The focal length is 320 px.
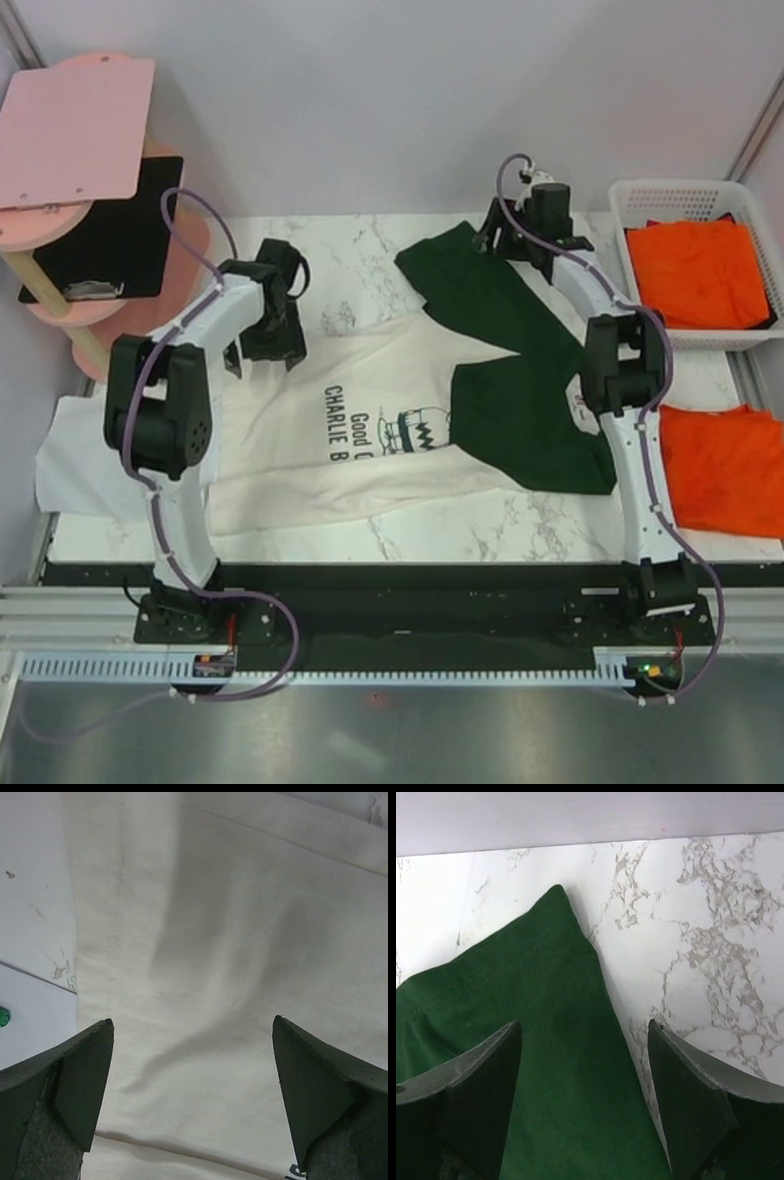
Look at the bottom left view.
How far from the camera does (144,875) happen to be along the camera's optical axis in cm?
15.7

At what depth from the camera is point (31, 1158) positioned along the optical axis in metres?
0.076

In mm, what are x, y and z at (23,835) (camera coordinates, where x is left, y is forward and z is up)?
(86, 158, 75)

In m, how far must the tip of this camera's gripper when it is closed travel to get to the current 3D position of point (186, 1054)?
0.069

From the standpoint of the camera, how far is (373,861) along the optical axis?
13.3 cm

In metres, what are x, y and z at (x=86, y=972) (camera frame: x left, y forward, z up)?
(0.065, 0.194, 0.008)

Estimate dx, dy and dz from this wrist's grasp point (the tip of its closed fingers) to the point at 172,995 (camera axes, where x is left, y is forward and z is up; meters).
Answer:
(0.012, 0.041, 0.014)

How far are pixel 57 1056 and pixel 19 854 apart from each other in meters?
0.122

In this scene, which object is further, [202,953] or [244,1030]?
[244,1030]

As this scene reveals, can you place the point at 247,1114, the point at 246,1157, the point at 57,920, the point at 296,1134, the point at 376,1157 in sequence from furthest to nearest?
the point at 246,1157 → the point at 247,1114 → the point at 57,920 → the point at 296,1134 → the point at 376,1157

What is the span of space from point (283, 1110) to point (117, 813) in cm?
20.8

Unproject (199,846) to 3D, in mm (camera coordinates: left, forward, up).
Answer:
(-2, 144, 64)

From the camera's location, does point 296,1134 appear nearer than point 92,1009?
Yes

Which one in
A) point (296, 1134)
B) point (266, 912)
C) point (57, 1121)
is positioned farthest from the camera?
point (266, 912)

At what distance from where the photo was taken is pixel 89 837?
152 millimetres

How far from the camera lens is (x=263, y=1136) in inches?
9.48

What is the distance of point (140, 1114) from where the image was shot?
25.7 cm

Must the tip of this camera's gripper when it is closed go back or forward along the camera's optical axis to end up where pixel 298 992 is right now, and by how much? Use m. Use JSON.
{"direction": "forward", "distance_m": 0.023}

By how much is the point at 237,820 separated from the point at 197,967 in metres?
0.076

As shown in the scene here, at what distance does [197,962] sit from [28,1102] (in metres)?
0.117

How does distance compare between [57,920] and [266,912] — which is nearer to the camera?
[266,912]

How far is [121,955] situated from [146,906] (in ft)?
0.113

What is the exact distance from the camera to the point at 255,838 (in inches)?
5.44

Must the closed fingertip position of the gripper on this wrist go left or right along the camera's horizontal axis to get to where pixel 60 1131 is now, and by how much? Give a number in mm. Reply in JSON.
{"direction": "left", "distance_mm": 38}

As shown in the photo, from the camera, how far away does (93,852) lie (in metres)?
0.156

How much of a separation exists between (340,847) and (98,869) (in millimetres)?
114

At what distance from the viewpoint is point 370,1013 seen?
0.169 m
